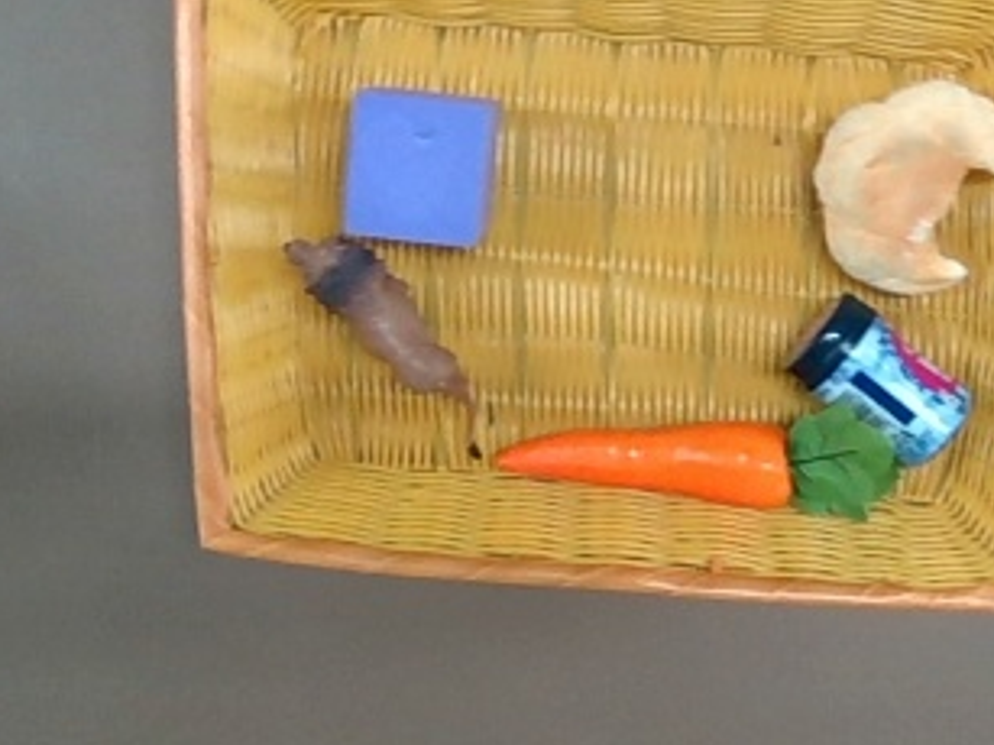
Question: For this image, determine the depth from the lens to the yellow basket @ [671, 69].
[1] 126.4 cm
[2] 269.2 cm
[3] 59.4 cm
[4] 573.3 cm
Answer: [3]

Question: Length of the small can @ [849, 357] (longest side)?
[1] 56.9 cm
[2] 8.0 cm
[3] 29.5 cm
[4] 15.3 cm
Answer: [2]

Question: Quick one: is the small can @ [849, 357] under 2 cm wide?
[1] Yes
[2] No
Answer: [2]

